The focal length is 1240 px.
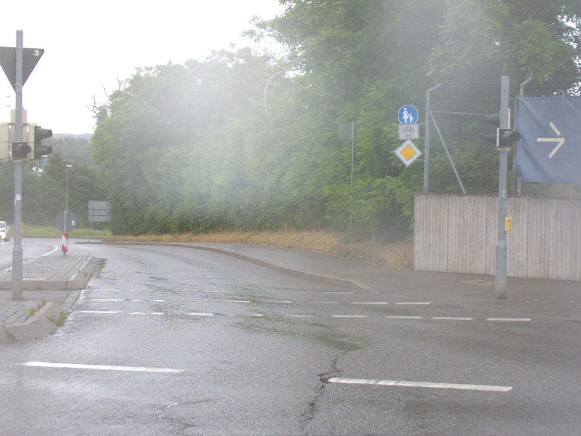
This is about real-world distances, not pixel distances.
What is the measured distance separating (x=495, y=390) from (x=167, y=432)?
10.0ft

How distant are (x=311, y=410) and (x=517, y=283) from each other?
12.9 metres

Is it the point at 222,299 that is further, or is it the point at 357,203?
the point at 357,203

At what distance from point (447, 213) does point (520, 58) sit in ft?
11.7

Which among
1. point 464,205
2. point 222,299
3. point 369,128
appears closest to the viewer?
point 222,299

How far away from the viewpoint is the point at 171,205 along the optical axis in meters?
75.5

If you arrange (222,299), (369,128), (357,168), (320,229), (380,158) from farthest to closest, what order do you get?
(320,229), (357,168), (369,128), (380,158), (222,299)

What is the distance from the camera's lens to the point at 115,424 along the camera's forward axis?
28.0 ft

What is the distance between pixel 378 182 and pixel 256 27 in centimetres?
1531

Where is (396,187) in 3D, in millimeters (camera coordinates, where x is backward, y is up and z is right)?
(-29088, 710, 2474)

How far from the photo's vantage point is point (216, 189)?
63879 mm

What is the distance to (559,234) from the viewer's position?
21.4m

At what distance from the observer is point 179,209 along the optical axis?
238 feet

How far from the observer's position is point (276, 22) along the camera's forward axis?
4385cm

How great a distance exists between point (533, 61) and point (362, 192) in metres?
7.43

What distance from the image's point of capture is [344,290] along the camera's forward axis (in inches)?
833

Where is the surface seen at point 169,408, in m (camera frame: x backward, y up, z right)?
(-9.22, -1.40, -0.90)

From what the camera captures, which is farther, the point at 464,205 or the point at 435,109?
the point at 435,109

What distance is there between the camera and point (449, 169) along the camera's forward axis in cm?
2518

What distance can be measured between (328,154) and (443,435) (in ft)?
111

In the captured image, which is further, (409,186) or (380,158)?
(380,158)

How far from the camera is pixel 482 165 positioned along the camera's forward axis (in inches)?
1003

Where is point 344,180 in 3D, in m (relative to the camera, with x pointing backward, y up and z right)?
(-38.23, 1.15, 1.66)
